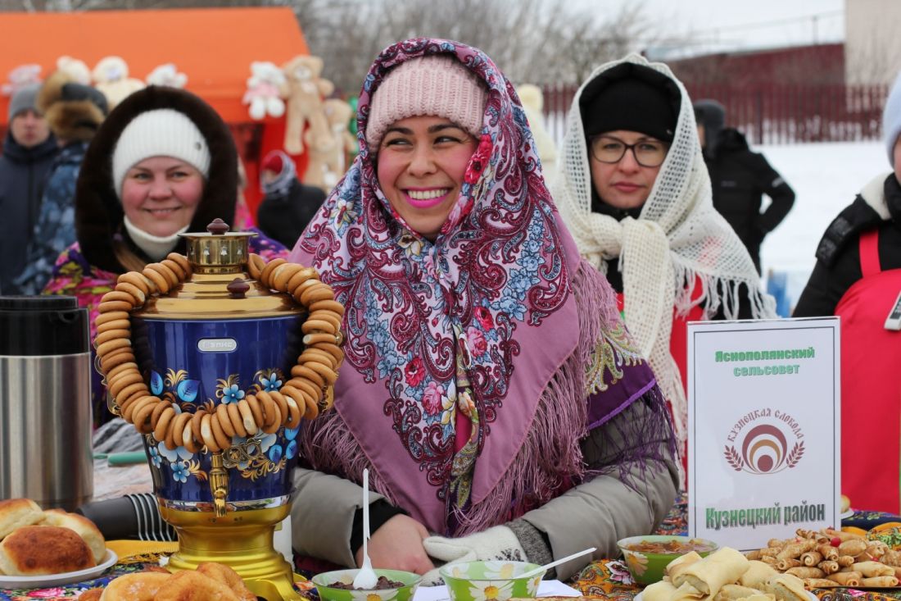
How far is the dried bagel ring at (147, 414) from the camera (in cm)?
318.3
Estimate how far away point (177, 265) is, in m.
3.247
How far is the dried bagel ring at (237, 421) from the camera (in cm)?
316.3
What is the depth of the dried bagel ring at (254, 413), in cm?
317.3
